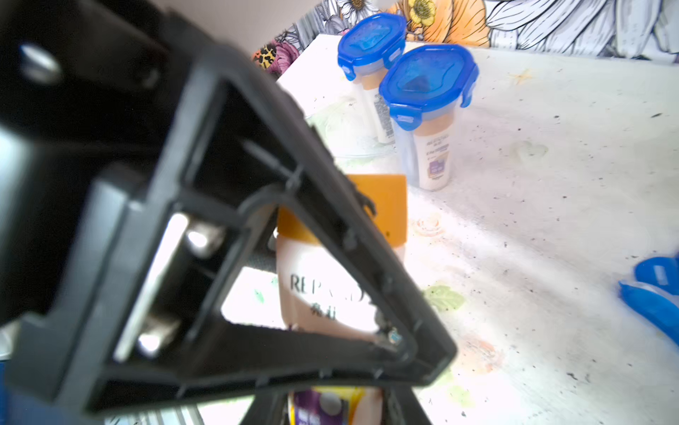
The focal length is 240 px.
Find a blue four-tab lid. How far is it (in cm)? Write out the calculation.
Pixel: (432, 75)
Edges: (385, 101), (474, 63)
Apparent size = √((474 − 385)² + (101 − 63)²) = 97 px
True size ≈ 8.8 cm
Depth = focal length × true size / apparent size = 240 × 8.8 / 97 = 21.8 cm
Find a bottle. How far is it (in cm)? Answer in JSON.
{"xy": [326, 304], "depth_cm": 7.3}
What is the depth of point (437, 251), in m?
0.299
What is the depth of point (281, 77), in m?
0.619
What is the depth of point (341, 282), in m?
0.070
